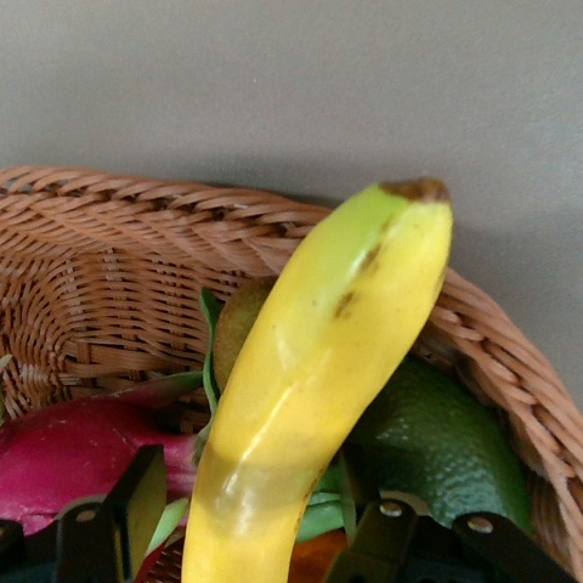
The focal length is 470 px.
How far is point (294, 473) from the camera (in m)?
0.131
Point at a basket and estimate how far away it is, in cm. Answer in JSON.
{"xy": [72, 270], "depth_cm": 26.2}
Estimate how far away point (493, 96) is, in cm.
17.7
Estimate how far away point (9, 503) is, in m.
0.189
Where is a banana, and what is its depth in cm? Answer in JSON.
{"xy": [346, 309], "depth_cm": 11.0}
